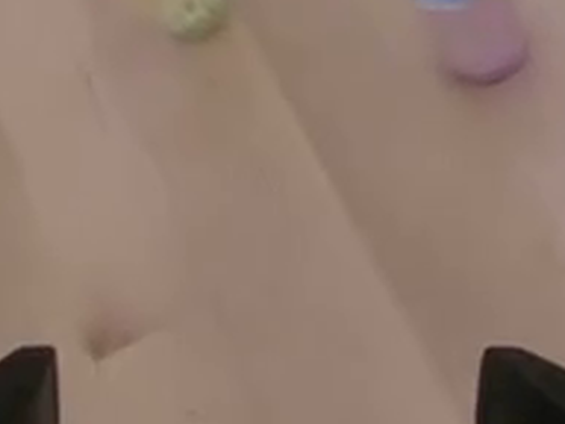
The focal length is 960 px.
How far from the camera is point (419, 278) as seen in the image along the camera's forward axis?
0.907 feet

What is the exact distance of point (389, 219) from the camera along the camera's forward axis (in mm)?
284

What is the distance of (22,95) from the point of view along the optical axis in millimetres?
338

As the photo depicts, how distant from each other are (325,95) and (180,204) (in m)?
0.057

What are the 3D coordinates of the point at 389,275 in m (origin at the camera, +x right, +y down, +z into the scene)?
(0.030, 0.018, 0.279)

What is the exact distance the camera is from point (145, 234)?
30.7 centimetres

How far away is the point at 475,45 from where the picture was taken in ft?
0.859

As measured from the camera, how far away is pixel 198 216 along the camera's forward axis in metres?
0.303

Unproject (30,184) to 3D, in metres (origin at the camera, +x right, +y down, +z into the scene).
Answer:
(-0.089, -0.010, 0.327)

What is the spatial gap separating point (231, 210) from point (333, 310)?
0.047 metres

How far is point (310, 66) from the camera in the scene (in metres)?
0.306

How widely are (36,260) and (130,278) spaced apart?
37 millimetres

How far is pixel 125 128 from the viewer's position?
0.321 metres

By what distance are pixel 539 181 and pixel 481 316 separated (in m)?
0.041

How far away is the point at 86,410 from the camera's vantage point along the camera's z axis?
0.973ft

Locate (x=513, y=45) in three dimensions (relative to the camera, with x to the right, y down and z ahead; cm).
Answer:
(6.3, -4.6, 27.3)
